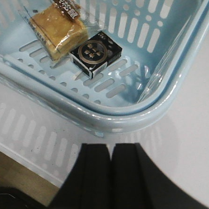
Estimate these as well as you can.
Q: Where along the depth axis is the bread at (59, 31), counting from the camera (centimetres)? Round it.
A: Around 37 centimetres
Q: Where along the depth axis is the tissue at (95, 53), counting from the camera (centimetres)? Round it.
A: Around 39 centimetres
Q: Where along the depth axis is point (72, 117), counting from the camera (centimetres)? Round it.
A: Around 19 centimetres
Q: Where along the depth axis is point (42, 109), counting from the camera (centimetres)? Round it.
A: Around 38 centimetres
